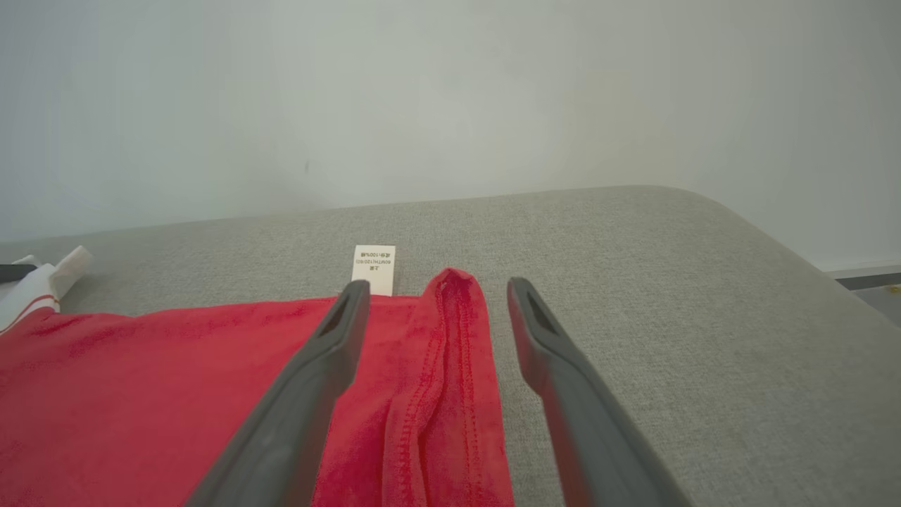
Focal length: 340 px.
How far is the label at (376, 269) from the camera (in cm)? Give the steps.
True size ≈ 2.5 cm
Endpoints: (352, 268), (393, 271)
Apparent size = sqrt((393 - 352)^2 + (271 - 268)^2) = 41 px
Distance from the camera = focal length * true size / apparent size = 340 * 2.5 / 41 = 20.7 cm
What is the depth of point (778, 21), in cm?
39.3
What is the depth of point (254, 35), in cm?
38.2
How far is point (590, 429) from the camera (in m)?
0.062
